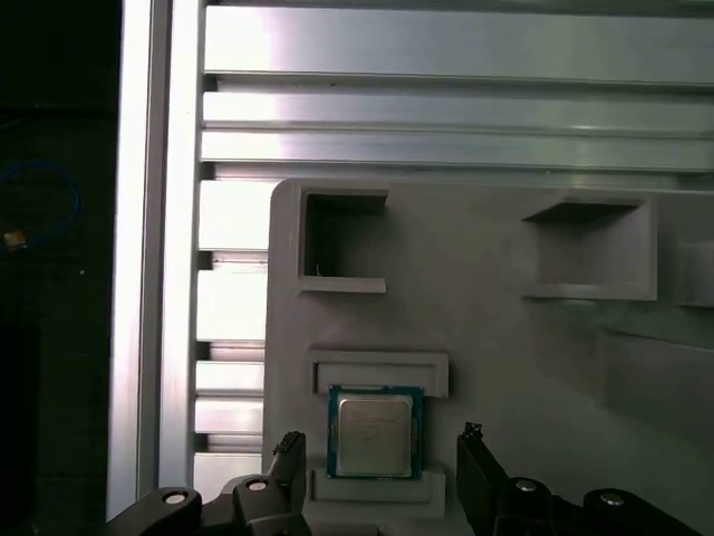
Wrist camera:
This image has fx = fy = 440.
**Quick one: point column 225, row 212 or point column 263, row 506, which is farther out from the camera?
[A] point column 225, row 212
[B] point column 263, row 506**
A

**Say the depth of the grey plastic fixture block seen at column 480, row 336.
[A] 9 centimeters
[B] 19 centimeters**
B

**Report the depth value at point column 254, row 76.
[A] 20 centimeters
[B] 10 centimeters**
A

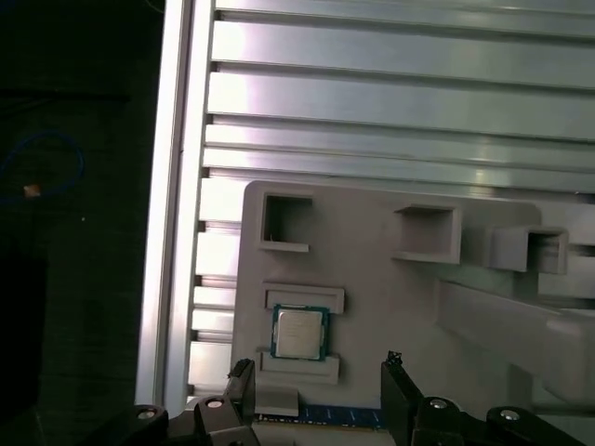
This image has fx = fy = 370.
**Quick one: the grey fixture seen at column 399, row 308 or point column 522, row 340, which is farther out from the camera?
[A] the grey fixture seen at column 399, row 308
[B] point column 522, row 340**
A

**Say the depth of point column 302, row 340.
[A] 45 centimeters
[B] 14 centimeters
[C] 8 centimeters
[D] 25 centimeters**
D

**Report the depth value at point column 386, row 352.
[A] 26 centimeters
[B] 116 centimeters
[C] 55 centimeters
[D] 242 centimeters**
A

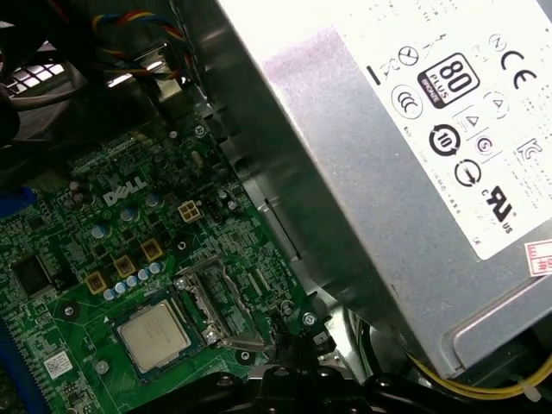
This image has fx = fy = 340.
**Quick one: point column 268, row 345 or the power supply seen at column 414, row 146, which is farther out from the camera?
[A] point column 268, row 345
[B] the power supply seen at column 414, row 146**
A

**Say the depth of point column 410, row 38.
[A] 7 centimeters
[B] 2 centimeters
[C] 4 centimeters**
A

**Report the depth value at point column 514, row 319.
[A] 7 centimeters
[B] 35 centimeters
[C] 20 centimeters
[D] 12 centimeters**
A

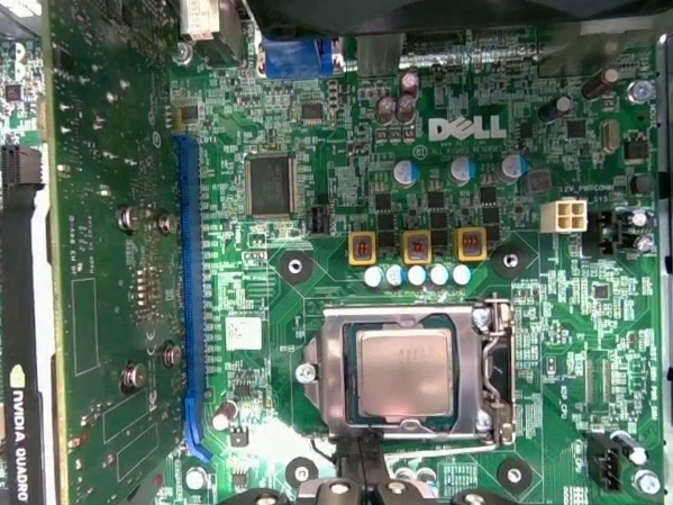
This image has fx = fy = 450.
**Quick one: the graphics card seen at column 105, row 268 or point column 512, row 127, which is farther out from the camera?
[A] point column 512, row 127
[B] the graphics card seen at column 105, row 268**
A

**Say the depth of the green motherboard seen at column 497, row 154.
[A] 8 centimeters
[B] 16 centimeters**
B

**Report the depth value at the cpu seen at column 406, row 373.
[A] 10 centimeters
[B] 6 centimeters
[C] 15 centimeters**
C

